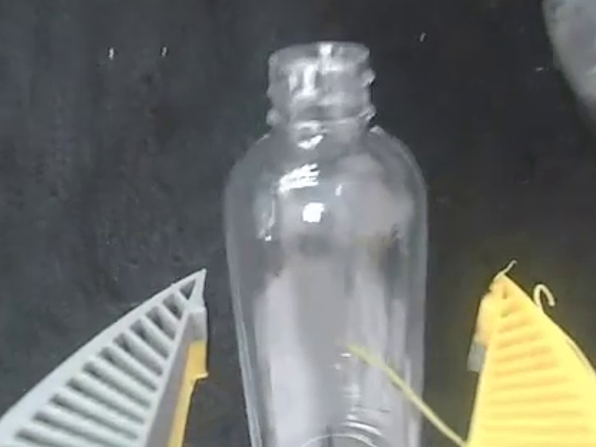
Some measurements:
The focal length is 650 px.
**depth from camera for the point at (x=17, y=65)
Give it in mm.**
Close to 144 millimetres.

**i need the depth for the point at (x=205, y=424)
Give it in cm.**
I'd say 18.9 centimetres.

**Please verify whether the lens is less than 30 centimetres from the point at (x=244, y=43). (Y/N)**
Y

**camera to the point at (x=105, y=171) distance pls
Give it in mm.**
About 155 millimetres from the camera.

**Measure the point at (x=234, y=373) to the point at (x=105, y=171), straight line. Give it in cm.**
Around 6.6 centimetres.

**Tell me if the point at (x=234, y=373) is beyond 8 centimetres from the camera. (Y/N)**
Y

